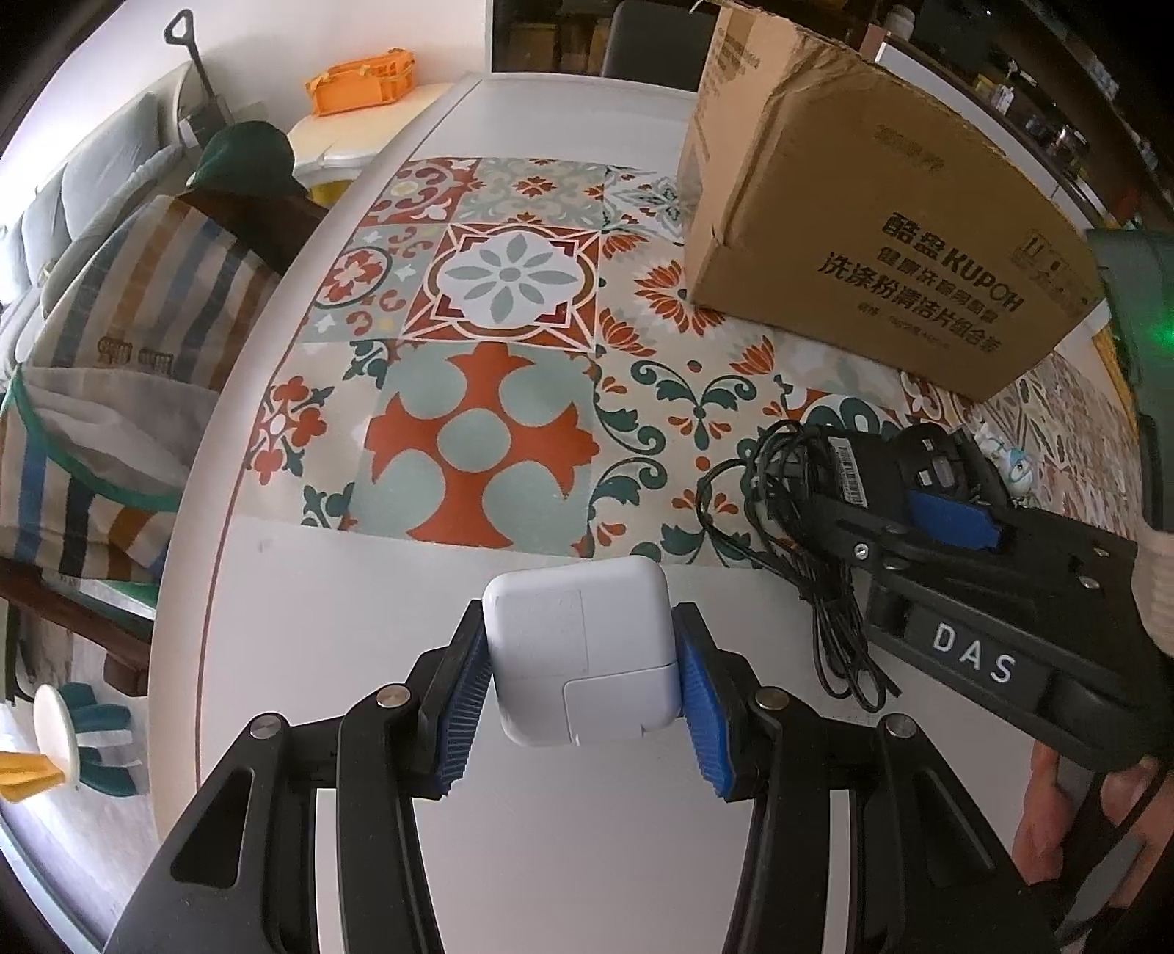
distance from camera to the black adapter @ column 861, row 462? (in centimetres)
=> 15.2 centimetres
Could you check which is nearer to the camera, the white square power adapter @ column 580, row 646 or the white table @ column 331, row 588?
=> the white square power adapter
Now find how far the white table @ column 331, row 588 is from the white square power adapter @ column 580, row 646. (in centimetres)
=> 10.3 centimetres
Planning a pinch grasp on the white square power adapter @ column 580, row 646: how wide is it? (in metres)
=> 0.043 metres
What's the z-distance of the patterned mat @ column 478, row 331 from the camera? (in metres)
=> 0.193 metres
